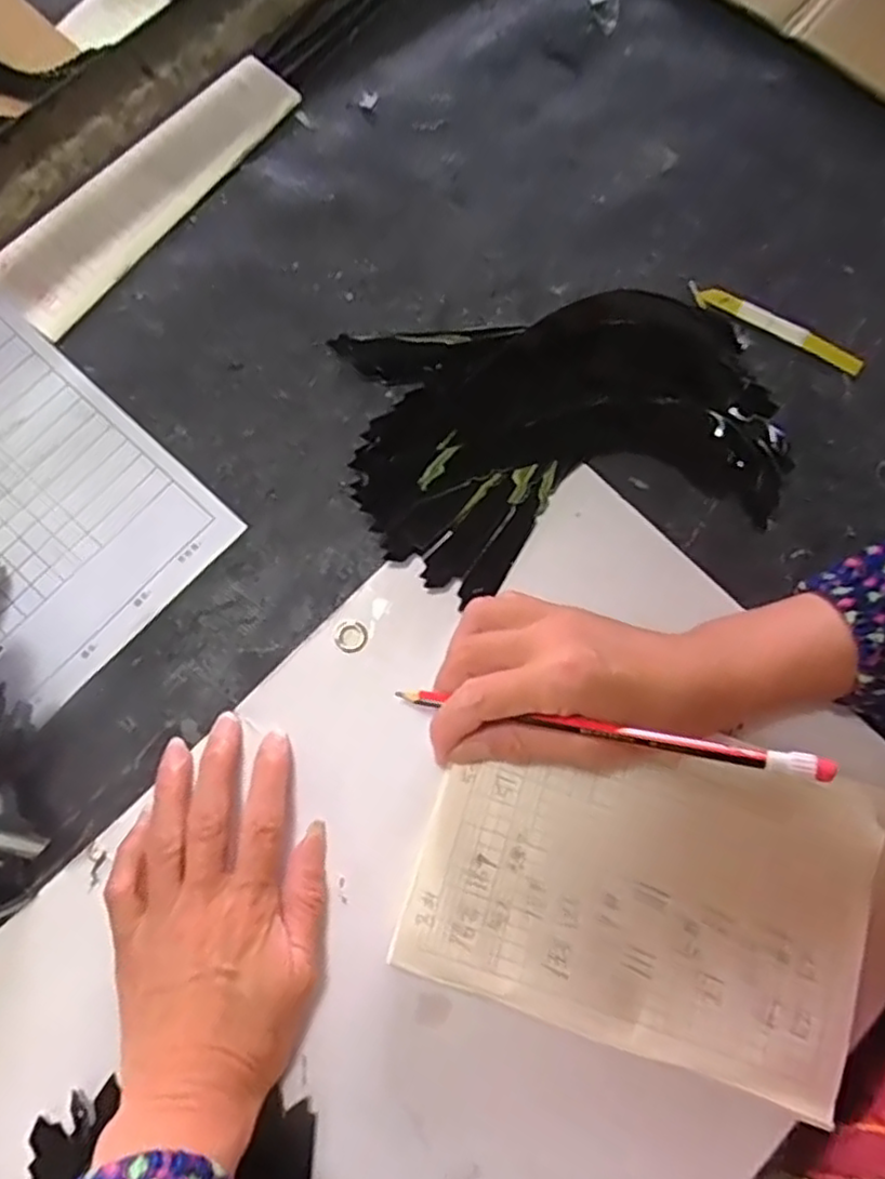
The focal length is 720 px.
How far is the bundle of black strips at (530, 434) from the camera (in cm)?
36.4
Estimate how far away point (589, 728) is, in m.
0.308
